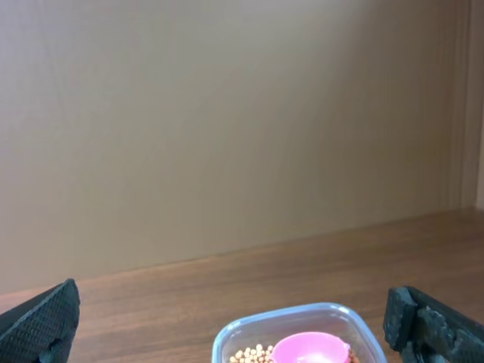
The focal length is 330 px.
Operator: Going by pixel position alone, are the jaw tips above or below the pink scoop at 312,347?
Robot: The jaw tips appear above the pink scoop at 312,347 in the image.
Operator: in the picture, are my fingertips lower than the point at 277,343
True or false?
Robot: False.
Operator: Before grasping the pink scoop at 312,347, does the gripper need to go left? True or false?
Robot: False
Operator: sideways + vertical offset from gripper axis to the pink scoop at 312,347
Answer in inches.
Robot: The gripper should go 3.1 inches right and 9.1 inches down.
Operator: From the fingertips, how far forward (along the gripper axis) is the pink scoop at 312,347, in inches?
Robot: Around 6.6 inches forward.
